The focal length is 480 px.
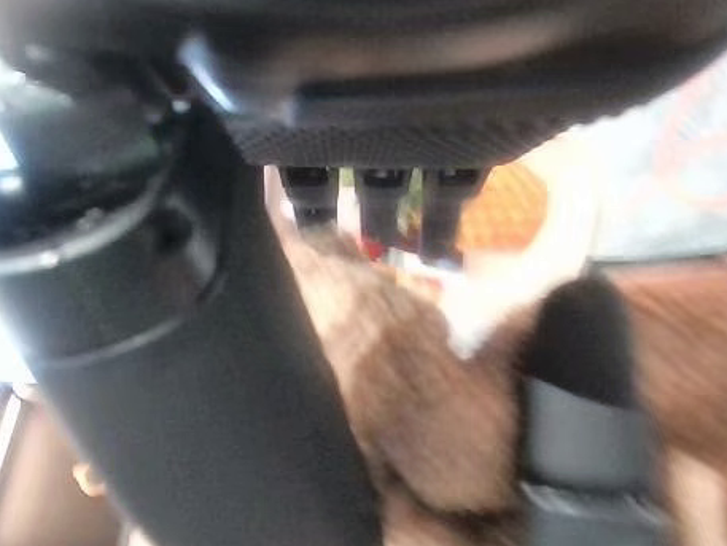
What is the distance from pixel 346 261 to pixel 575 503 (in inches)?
2.44

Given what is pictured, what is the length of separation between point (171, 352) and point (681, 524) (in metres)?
0.120

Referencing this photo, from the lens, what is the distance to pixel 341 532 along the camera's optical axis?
0.287 ft

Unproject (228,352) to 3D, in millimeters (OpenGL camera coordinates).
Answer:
(-18, -10, -62)

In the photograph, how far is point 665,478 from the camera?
89 mm

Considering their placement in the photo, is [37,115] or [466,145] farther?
[466,145]

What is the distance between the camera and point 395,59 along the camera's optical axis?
51 mm

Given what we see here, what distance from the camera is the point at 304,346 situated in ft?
0.244

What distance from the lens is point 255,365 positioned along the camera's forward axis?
6.6 cm

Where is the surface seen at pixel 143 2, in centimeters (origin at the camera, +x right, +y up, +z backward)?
(-2.1, 2.5, -4.5)

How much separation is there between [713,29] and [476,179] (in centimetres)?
6.6

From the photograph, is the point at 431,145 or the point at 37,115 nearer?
the point at 37,115

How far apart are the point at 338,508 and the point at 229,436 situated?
0.031 m

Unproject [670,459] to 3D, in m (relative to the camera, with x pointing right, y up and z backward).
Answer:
(0.066, -0.040, -0.106)

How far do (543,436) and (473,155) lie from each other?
0.052 meters

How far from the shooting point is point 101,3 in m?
0.044

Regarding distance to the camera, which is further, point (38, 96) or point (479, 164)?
point (479, 164)

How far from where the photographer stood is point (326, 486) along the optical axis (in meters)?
0.083

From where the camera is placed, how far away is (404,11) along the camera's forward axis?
0.155 feet

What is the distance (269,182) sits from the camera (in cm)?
13.5

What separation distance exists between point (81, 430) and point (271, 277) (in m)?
0.033
